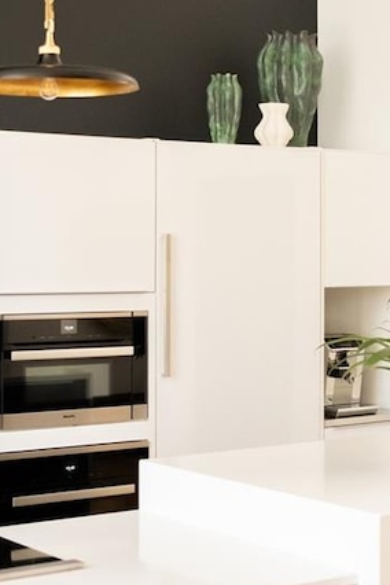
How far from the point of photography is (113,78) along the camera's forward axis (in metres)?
3.10

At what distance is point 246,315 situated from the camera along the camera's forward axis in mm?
5033

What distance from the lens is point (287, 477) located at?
10.7 feet

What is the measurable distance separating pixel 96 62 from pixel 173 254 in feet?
2.97

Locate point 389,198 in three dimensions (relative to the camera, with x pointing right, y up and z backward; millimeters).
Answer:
(785, 380, -5443)

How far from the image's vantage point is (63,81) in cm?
305

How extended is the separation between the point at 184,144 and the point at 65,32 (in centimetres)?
72

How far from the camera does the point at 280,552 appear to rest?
3.02 metres

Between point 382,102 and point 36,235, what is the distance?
180 cm

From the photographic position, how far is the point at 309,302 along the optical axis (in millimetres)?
5219

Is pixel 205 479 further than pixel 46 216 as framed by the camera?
No

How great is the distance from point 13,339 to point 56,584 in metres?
1.84

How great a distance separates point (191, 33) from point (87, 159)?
1.15m

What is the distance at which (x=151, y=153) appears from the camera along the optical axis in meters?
4.76

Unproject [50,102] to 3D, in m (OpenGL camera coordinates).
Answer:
(-0.55, 0.72, -5.08)

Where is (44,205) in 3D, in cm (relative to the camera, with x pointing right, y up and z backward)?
(-50, 29, -450)

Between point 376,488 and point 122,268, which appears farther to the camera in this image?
point 122,268

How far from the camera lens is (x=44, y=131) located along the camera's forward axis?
5.09 metres

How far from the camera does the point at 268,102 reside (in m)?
5.57

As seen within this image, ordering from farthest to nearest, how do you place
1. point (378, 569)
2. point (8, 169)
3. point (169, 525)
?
point (8, 169) > point (169, 525) > point (378, 569)

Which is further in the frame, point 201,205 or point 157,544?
point 201,205

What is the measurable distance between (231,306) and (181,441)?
0.52 m

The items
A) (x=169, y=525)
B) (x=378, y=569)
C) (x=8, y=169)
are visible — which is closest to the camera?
(x=378, y=569)
